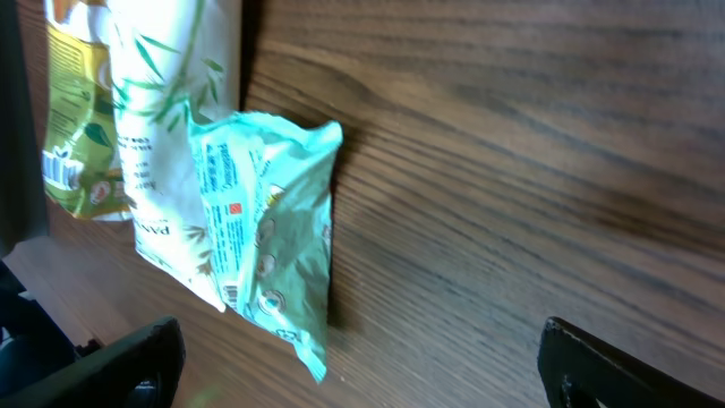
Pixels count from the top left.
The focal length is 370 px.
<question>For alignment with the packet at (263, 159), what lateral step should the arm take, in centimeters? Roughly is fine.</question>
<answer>I'd say 4 cm to the left.</answer>
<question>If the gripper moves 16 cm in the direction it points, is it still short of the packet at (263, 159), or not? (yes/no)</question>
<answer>No.</answer>
